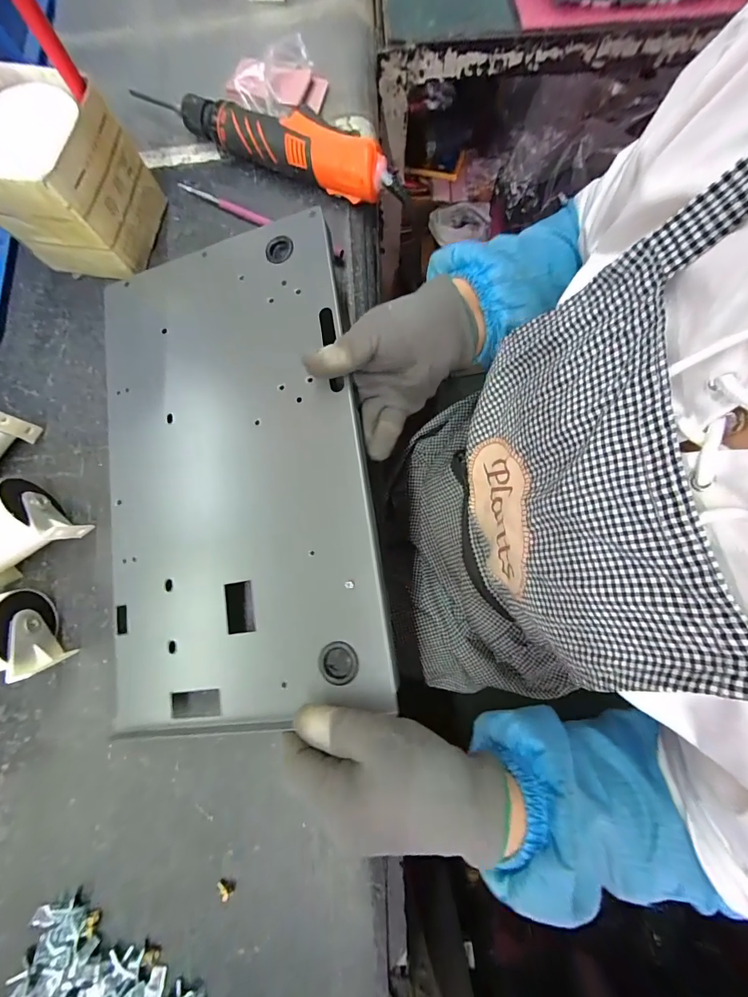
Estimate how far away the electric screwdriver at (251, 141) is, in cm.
39.6
